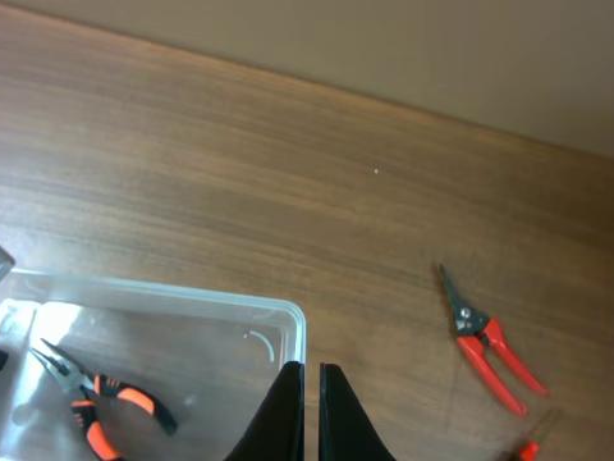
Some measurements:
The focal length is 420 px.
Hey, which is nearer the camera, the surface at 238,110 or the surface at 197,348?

the surface at 197,348

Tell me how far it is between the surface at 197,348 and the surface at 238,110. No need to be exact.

29 centimetres

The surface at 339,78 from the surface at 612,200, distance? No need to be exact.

39 centimetres

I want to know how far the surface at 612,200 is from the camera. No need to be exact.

54 centimetres

